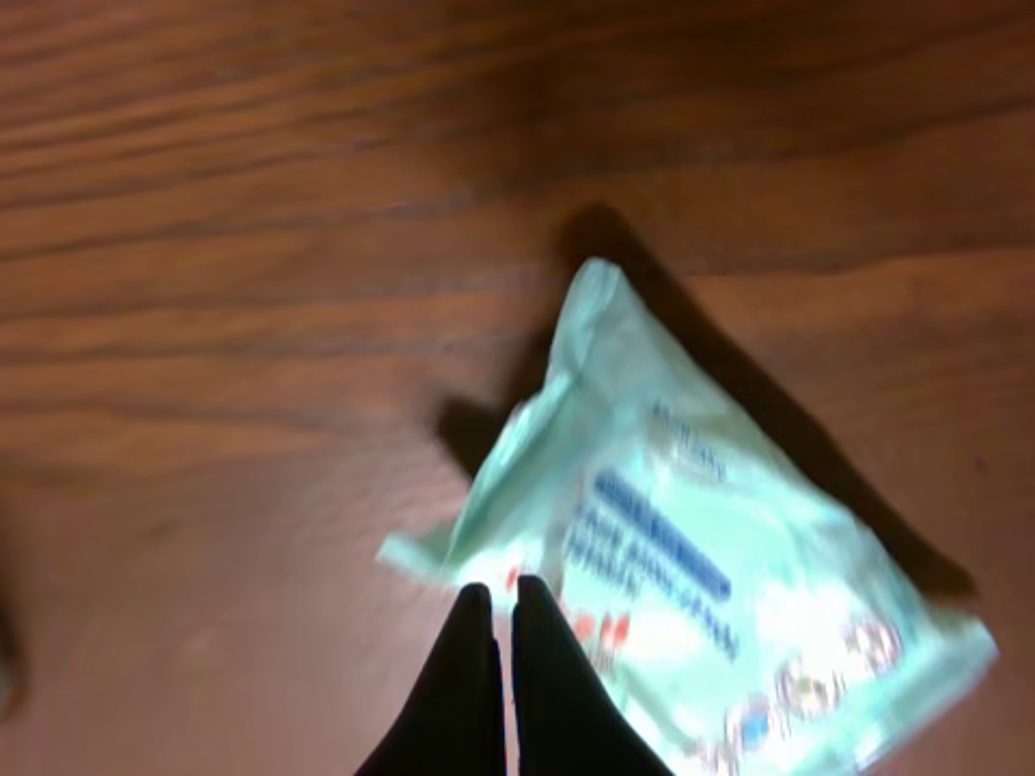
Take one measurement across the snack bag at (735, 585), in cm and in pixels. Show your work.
Physical size ≈ 12.1 cm
Edge pixels: (510, 421), (923, 723)
Apparent size = sqrt((923 - 510)^2 + (723 - 421)^2) = 512 px
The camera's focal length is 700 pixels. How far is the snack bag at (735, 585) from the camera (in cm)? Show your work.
Distance from the camera = focal length * physical size / apparent size = 700 * 12.1 / 512 = 16.5 cm
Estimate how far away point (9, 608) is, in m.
0.206
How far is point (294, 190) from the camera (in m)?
0.166
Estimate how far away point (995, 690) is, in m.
0.173
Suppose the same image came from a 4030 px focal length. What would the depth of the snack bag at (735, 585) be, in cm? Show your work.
Distance from the camera = focal length * physical size / apparent size = 4030 * 12.1 / 512 = 95.2 cm
